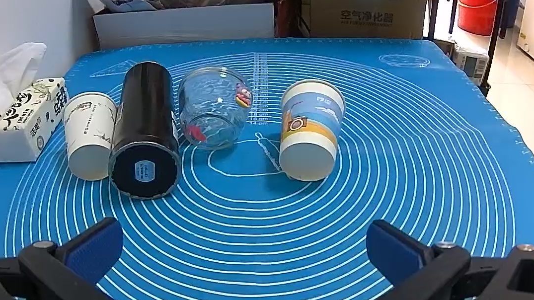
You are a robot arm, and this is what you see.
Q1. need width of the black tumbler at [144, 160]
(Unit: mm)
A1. A grasp on the black tumbler at [144, 160] requires a jaw opening of about 60mm.

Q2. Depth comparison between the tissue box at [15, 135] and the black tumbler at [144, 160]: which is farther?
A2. Measured from the camera, the farther of the tissue box at [15, 135] and the black tumbler at [144, 160] is the tissue box.

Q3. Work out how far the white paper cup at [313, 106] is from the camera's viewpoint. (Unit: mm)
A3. From the viewpoint of this photo, the white paper cup at [313, 106] is 348mm away.

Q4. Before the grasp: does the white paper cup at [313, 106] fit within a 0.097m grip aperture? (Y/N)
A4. Y

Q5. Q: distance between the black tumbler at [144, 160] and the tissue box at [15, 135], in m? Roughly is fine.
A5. The tissue box at [15, 135] lies at a distance from the black tumbler at [144, 160] of about 0.19m.

